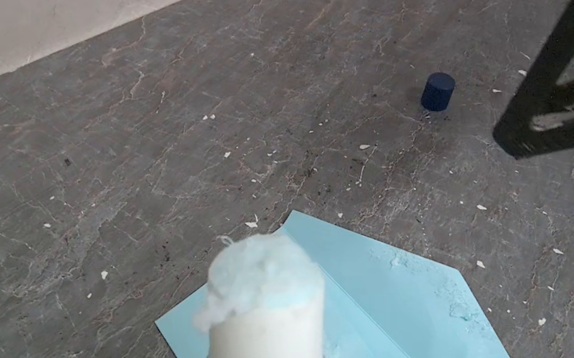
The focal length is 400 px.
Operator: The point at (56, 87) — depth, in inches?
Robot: 16.4 in
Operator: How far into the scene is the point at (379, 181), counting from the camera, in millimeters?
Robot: 340 mm
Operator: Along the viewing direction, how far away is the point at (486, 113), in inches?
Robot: 15.6 in
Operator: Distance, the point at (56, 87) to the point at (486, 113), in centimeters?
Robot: 43.6 cm
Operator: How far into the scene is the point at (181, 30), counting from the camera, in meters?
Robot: 0.492 m
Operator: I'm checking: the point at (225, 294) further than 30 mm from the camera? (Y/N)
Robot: Y
